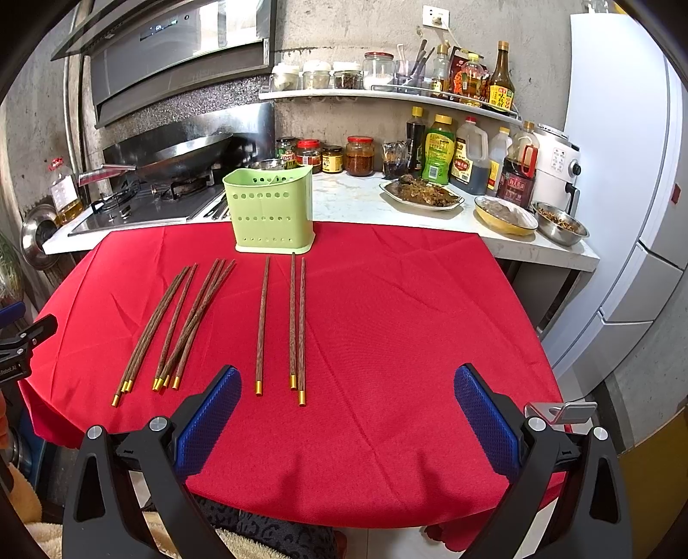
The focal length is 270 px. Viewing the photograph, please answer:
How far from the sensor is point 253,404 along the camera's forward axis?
0.243m

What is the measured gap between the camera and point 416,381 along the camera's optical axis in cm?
27.1

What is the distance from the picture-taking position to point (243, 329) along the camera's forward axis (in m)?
0.317

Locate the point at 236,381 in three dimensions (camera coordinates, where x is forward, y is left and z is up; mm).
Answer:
(103, 48, -38)

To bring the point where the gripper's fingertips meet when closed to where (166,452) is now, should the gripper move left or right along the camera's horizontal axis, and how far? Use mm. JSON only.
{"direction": "left", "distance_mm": 54}

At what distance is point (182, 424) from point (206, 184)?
0.849 m

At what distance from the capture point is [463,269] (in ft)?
1.400

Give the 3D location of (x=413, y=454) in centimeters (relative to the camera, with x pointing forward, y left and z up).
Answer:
(21.0, -6.2, -15.0)

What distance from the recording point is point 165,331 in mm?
303

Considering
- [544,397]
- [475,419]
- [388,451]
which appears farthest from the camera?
[544,397]

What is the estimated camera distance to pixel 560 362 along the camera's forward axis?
745mm

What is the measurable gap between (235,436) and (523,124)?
100.5 cm

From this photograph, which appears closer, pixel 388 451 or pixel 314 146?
pixel 388 451

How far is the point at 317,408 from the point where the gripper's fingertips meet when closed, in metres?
0.144

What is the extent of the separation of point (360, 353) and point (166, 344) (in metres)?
0.249

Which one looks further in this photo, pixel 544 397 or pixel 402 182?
pixel 402 182

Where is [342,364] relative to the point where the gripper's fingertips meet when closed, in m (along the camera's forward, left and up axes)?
(0.158, 0.006, -0.042)

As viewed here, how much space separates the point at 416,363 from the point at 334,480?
0.158m

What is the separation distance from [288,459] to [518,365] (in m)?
0.289

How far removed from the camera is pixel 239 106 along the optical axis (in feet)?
2.291

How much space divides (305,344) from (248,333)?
75 mm

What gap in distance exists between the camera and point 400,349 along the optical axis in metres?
0.304

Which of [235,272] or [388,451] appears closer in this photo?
[388,451]

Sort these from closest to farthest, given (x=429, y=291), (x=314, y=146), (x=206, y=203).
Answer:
(x=429, y=291), (x=206, y=203), (x=314, y=146)

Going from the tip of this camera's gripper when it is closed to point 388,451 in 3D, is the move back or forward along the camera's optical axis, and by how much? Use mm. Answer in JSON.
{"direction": "forward", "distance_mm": 84}

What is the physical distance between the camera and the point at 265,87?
656 mm

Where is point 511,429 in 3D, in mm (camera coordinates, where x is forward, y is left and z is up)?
(62, -50, -42)
